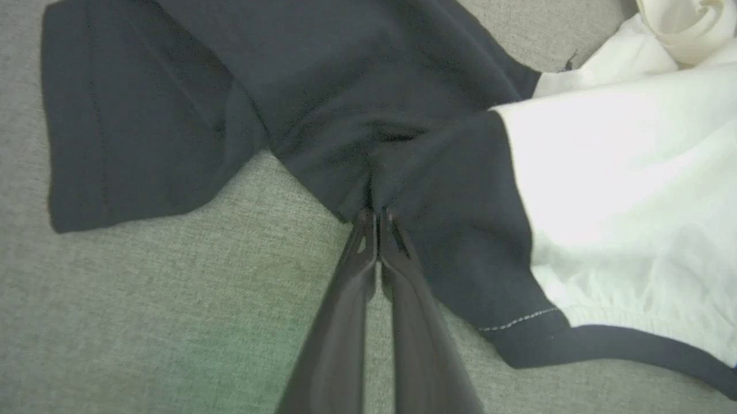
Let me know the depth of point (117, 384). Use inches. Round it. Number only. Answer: 4
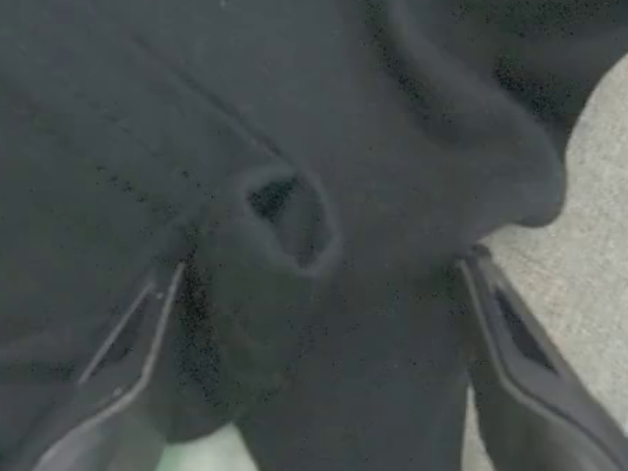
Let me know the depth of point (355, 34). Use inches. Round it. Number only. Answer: 6
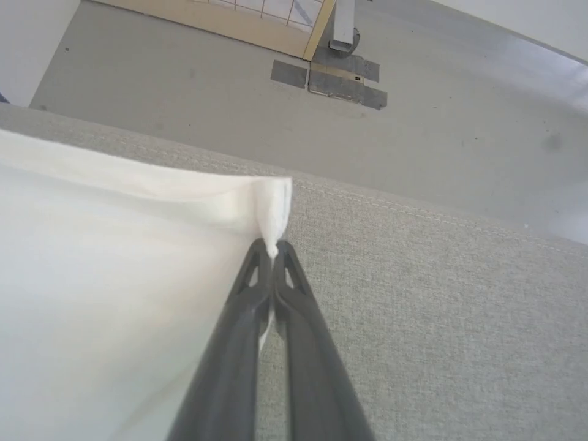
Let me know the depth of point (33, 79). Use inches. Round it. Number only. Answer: 17
